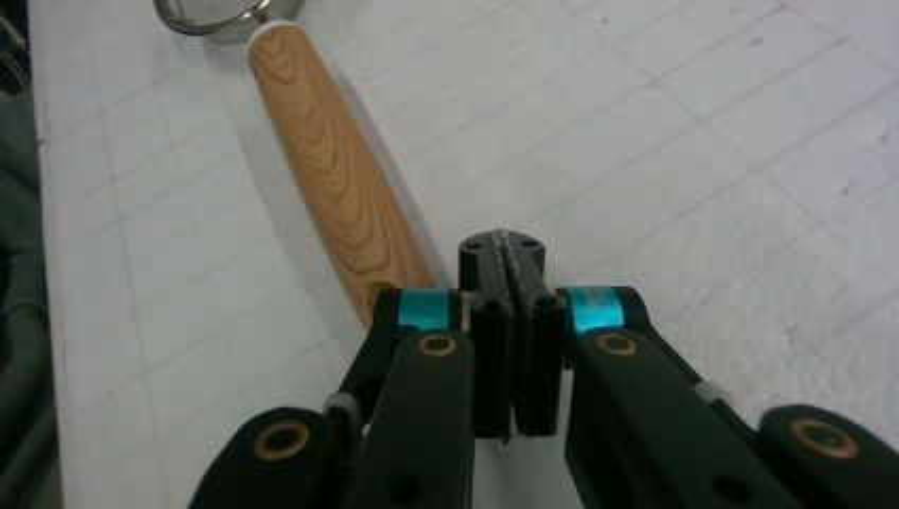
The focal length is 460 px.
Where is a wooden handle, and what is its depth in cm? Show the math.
Location: (344, 187)
Edges: (300, 185), (369, 152)
Size in pixels = √((369 - 300)² + (185 - 152)²) = 76 px
Physical size ≈ 2.0 cm
Depth = focal length · physical size / size in pixels = 460 · 2.0 / 76 = 12.1 cm
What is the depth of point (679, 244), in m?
0.112
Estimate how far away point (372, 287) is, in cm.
10.5
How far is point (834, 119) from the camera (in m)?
0.119
